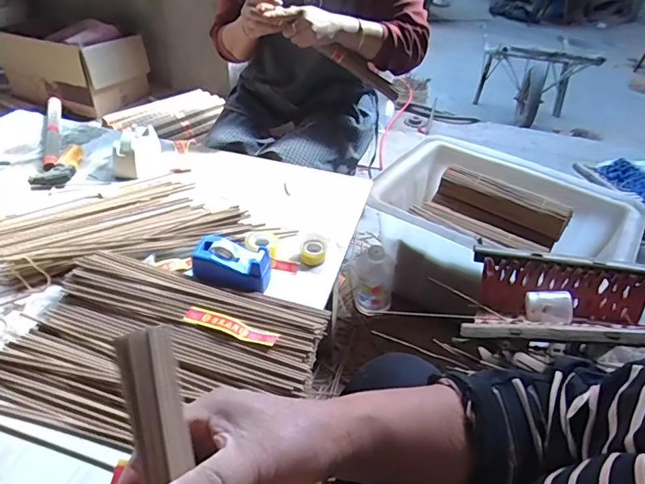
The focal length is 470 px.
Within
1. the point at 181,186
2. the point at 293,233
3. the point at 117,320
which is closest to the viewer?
the point at 117,320

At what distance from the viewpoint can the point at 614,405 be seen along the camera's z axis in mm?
281

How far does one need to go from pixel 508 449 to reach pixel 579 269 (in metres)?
0.590

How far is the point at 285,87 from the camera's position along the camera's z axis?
3.593ft

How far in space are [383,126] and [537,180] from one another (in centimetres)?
91.6

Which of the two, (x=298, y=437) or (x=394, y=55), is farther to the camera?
(x=394, y=55)

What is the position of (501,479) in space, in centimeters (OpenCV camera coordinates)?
(12.1, 16.0, 31.2)

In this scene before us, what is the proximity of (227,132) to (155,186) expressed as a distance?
261 mm

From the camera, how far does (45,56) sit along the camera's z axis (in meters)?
1.845

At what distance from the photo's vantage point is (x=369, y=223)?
145.3 cm

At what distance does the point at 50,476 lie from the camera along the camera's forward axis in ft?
1.397

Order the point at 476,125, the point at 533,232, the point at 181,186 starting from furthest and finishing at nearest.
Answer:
the point at 476,125 > the point at 533,232 > the point at 181,186

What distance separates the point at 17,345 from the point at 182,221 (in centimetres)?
27.6

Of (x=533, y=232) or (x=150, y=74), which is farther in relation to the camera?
(x=150, y=74)

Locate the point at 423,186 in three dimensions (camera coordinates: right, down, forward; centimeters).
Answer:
(25.9, -14.3, 119.1)

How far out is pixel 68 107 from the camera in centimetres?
194.9

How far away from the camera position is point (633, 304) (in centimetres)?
77.0

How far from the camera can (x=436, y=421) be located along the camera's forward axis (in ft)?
0.976

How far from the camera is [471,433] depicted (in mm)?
302

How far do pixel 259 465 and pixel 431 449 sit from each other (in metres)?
0.121

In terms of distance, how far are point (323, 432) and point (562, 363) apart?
0.654 ft

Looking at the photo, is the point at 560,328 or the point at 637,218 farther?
the point at 637,218

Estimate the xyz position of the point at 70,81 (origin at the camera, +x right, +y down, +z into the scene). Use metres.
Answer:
(-0.992, -0.632, 1.862)
